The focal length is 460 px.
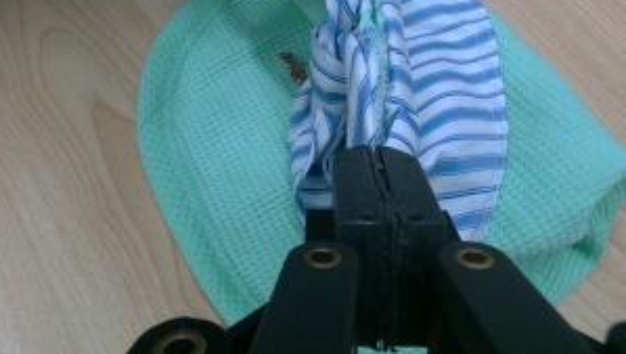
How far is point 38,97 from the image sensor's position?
0.18 meters

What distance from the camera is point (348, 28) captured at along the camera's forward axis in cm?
12.2

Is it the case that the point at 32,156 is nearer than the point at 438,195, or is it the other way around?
the point at 438,195

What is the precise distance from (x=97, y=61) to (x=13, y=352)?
0.352 feet

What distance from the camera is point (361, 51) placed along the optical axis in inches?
4.48

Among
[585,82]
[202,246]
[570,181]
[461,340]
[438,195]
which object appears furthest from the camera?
[585,82]

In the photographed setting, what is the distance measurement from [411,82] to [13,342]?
146mm

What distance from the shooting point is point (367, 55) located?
0.373 feet

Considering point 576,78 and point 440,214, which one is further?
point 576,78

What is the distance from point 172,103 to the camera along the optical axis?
0.17 meters

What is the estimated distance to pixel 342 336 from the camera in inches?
2.17

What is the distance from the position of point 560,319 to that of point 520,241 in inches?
2.65

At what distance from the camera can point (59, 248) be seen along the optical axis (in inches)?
6.25

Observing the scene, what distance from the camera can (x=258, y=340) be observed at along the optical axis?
55 mm

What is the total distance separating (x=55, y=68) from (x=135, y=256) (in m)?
0.09

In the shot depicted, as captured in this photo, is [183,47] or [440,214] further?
[183,47]

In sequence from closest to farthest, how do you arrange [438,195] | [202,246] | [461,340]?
[461,340]
[438,195]
[202,246]

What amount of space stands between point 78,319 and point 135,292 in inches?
0.74

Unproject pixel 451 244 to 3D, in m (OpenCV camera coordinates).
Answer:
(0.023, 0.011, 0.074)

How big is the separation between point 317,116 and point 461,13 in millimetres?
58

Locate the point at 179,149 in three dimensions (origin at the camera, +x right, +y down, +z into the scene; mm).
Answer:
(-48, -10, 167)

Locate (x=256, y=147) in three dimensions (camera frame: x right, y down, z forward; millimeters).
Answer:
(-20, -11, 166)

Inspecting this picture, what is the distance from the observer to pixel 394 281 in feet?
0.26
